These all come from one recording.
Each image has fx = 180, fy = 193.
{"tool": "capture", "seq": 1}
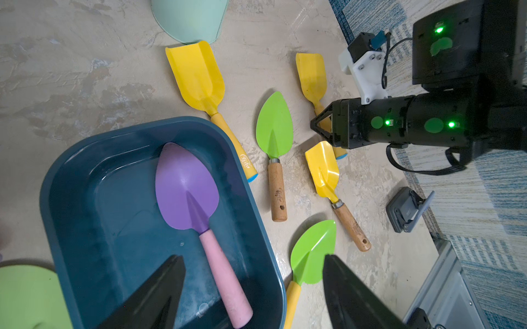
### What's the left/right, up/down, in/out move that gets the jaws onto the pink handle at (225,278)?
3.3 cm left / 11.7 cm down / 6.6 cm forward

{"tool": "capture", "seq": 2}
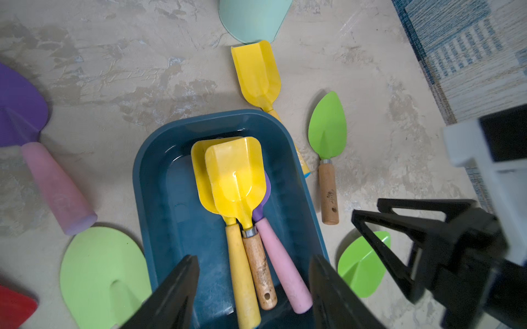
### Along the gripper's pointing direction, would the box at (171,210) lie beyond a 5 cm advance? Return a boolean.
True

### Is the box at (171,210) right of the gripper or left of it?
Left

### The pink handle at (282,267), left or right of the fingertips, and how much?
3.2 cm right

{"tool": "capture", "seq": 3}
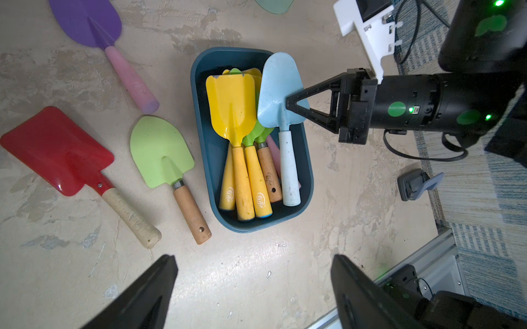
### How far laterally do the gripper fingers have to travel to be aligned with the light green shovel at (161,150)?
13.7 cm left

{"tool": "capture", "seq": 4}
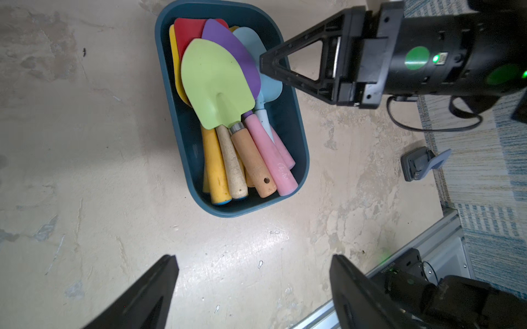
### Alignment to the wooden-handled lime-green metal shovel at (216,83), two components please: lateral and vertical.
4.6 cm left / 6.5 cm up

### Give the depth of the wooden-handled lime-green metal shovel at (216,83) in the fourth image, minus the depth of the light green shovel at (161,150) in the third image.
-5.2 cm

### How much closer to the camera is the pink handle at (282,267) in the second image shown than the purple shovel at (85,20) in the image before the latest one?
3.9 cm

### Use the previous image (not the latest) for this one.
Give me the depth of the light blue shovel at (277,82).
About 25.2 cm

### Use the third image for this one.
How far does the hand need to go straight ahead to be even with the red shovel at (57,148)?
About 14.0 cm

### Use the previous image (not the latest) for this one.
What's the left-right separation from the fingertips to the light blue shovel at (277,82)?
3.2 cm right

